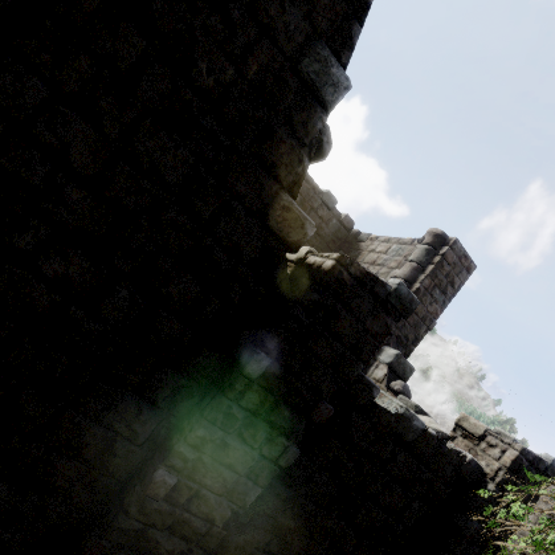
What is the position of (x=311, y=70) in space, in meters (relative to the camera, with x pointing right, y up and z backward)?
(0.37, 2.21, -4.77)

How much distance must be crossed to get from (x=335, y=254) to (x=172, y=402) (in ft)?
8.37

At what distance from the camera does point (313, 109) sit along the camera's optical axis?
16.0 feet

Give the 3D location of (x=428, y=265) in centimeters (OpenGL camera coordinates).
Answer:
(420, 30, -1183)

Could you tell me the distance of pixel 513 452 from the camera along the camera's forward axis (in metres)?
6.92

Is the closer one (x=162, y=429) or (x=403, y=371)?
(x=162, y=429)

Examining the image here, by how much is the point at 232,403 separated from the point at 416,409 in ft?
19.5

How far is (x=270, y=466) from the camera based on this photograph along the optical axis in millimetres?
5020

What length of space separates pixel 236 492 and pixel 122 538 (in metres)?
1.32

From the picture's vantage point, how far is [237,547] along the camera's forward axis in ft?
17.9

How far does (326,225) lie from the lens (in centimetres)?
1586

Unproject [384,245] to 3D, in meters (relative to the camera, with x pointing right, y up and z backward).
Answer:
(3.64, 1.04, -14.49)

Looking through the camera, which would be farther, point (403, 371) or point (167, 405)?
point (403, 371)

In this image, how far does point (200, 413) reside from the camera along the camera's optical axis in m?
4.69

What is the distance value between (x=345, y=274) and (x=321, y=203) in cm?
1100

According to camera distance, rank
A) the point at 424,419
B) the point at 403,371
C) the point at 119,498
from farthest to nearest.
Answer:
the point at 403,371
the point at 424,419
the point at 119,498

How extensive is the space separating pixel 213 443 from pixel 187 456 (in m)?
0.32

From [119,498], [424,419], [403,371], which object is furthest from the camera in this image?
[403,371]

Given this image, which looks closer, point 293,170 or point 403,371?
point 293,170

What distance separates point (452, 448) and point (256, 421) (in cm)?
379

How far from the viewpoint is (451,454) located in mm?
6723

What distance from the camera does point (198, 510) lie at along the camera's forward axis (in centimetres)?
473

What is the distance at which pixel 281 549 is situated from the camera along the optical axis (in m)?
5.76
